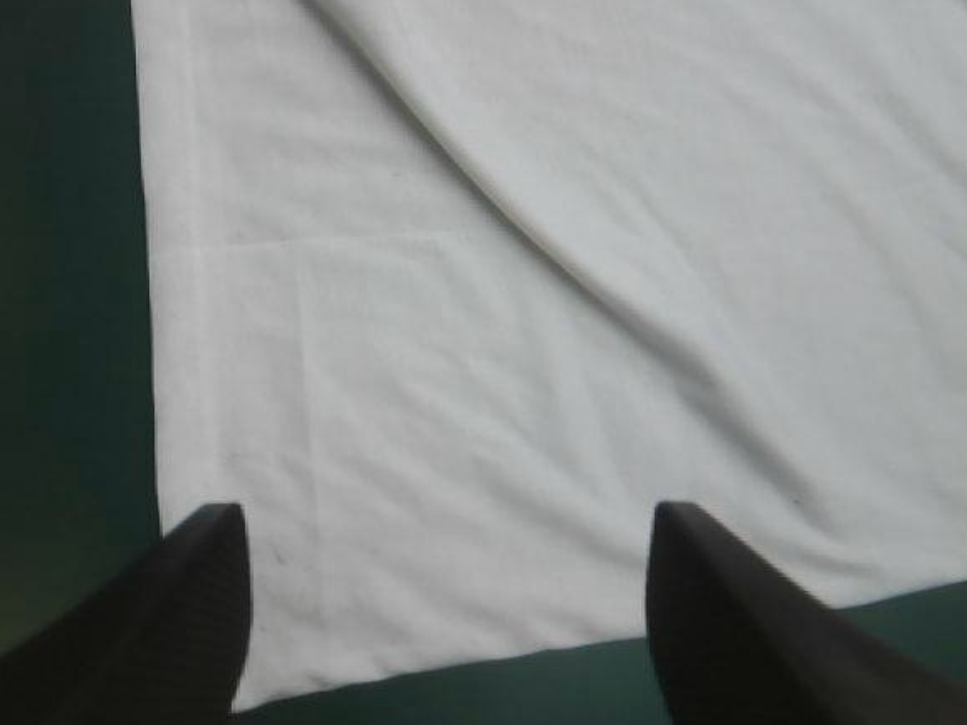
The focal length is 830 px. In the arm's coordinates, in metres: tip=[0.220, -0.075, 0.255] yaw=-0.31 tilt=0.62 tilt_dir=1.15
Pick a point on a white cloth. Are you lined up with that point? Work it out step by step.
White cloth: at (512, 279)
Going straight down, the gripper lands at: (417, 561)
Gap right in the picture ≈ 0.039 m
Gap up in the picture ≈ 0.105 m
Picture right, in the arm's axes = (cos(yaw), sin(yaw)) = (cos(-0.31), sin(-0.31)) = (0.952, -0.305)
Picture up, in the arm's axes = (-sin(yaw), cos(yaw)) = (0.305, 0.952)
Move = gap right * picture right + gap up * picture up = 0.039 * (0.952, -0.305) + 0.105 * (0.305, 0.952) = (0.069, 0.088) m
Goal = tip + move = (0.220, -0.075) + (0.069, 0.088) = (0.289, 0.013) m
Distance to move = sqrt(0.069^2 + 0.088^2) = 0.112 m
Lined up (within 0.02 m)? 0.112 >= 0.02, so no
